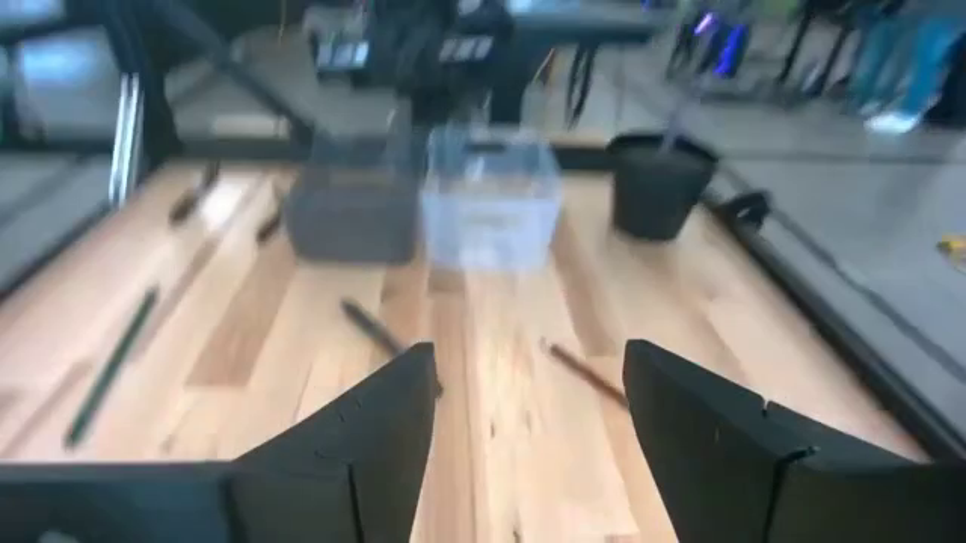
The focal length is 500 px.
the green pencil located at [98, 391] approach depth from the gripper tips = 19 cm
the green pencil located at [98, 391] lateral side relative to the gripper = left
